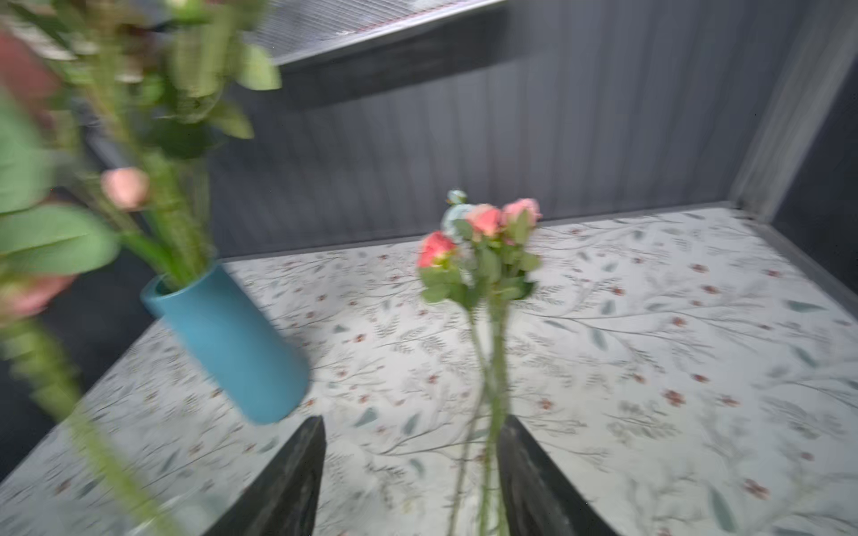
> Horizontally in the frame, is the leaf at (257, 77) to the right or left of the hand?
left
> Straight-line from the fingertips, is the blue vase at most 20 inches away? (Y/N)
Y.
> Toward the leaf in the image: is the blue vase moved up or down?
up
